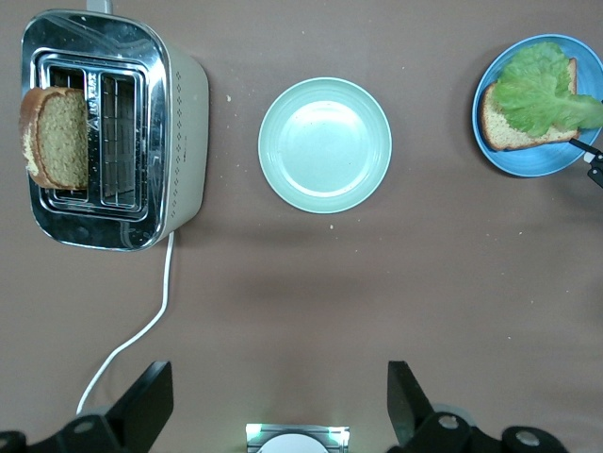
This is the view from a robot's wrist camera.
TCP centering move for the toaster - Left 6.1 inches, then up 7.4 inches
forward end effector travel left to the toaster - 9.0 inches
